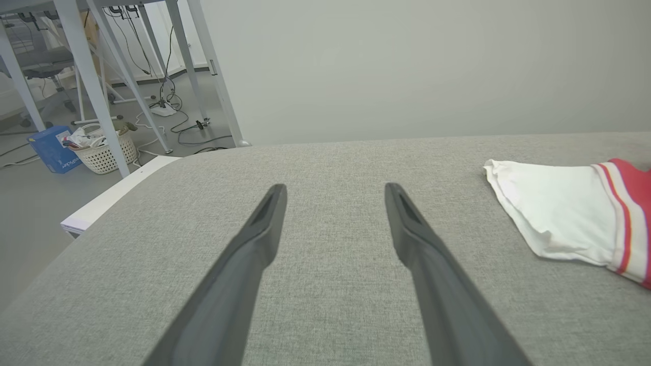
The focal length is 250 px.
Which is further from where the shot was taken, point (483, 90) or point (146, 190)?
point (483, 90)

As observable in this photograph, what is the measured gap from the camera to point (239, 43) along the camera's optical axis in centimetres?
53.0

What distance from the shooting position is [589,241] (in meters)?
0.182

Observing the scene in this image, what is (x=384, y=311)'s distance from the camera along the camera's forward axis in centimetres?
16.3

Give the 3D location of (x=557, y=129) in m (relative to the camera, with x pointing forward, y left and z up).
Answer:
(0.536, -0.521, 0.103)

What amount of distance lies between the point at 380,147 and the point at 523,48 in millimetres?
379

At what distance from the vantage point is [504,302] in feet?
0.520

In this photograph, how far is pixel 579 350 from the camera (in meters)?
0.132

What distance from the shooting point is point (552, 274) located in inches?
6.62

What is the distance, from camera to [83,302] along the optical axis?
197 mm

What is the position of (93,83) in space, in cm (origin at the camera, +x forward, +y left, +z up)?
(78.2, 76.6, 30.4)

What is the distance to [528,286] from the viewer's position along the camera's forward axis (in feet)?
0.539

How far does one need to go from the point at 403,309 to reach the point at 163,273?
7.78 inches

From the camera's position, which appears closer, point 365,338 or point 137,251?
point 365,338

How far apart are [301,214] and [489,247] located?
0.162m

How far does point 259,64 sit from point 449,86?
0.418 metres

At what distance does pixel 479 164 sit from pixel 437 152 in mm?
52

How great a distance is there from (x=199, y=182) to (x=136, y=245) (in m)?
0.105

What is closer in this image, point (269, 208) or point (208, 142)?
point (269, 208)

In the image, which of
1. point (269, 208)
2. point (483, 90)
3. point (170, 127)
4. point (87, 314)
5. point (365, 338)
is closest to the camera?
point (269, 208)

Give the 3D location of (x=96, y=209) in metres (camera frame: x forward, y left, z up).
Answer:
(0.620, 0.593, -0.088)

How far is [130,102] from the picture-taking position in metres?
2.087

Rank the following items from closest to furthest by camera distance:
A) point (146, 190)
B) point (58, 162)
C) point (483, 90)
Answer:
point (146, 190) < point (483, 90) < point (58, 162)
